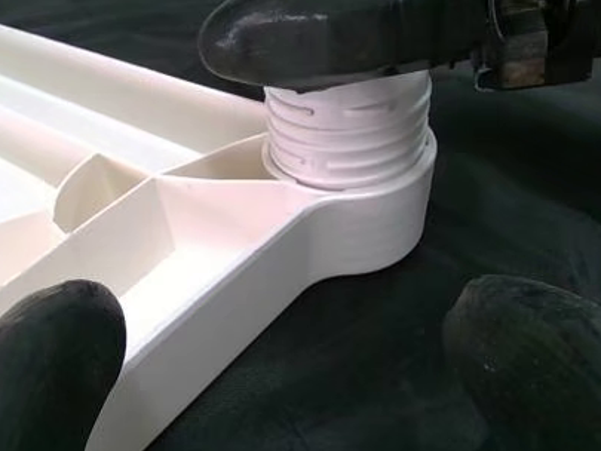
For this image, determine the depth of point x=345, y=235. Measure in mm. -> 187 mm.
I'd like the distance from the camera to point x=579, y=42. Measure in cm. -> Somewhere near 14.3 cm.
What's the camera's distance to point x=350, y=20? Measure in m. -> That's 0.132 m.
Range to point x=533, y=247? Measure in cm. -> The camera is 22.3 cm from point x=533, y=247.
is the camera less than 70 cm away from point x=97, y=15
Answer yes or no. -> yes
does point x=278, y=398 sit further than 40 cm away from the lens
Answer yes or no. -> no
